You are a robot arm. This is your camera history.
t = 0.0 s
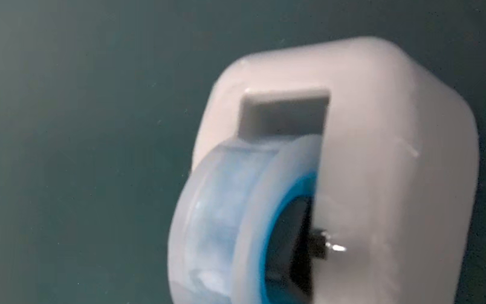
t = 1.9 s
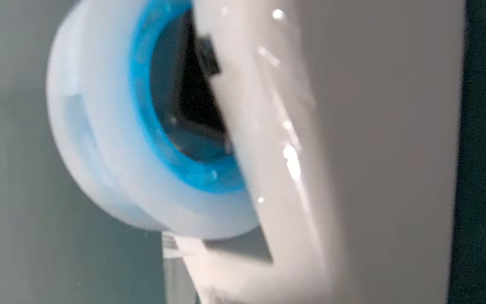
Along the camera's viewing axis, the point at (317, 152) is 66mm out.
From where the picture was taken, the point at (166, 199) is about 69mm away.
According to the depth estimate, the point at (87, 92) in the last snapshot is 64mm from the camera.
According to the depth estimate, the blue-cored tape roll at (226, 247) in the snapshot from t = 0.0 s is 83mm from the camera.
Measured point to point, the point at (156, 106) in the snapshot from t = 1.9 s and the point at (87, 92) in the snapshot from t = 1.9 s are 12mm apart.
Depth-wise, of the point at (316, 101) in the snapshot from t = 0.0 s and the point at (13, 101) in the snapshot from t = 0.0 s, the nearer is the point at (316, 101) in the snapshot from t = 0.0 s.
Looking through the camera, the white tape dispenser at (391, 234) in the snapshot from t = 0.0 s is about 86mm away.
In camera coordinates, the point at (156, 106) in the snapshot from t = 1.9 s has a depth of 69mm.
